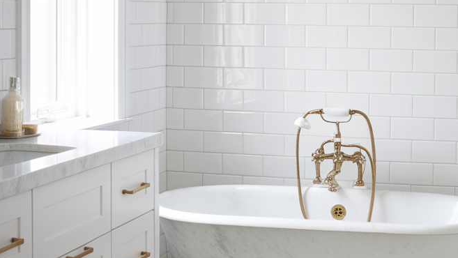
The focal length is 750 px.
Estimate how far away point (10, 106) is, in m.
2.670
